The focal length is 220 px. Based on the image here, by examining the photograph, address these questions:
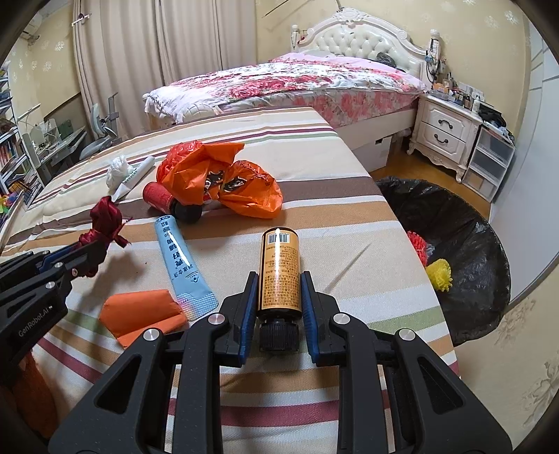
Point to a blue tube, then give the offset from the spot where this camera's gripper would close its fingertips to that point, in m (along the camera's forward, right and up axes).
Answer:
[178,265], offset (0.005, -0.070, 0.009)

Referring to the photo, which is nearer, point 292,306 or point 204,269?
point 292,306

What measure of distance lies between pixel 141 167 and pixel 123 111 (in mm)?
2724

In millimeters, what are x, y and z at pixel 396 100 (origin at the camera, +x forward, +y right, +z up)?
(1040, 728, 779)

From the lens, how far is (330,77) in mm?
785

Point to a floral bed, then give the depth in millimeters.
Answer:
(296, 80), 699 millimeters

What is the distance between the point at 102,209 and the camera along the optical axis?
11.8 centimetres

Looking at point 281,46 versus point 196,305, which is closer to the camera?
point 196,305

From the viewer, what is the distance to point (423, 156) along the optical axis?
4.939 ft

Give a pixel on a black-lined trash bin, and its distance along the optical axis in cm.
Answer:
(454, 237), 29.3 cm

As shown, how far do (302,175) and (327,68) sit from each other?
1529 millimetres

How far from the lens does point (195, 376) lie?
0.047 meters

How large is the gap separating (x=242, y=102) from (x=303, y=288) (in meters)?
0.633

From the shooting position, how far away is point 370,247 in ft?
0.466

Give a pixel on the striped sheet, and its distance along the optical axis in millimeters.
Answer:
[332, 216], 165 millimeters

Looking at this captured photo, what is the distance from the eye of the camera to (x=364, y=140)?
109.1 centimetres

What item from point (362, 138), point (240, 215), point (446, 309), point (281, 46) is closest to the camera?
point (240, 215)

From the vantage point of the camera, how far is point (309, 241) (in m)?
0.150

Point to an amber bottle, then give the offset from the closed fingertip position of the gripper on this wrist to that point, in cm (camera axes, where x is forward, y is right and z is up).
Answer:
(279, 268), offset (-1.9, -0.1, 1.4)

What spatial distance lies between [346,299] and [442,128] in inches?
68.69

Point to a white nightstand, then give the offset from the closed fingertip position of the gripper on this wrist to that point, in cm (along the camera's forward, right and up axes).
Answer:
(443, 129), offset (101.7, 122.3, 75.3)

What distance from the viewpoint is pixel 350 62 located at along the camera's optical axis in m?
1.396

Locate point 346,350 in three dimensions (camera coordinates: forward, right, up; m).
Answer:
(0.062, 0.022, -0.043)
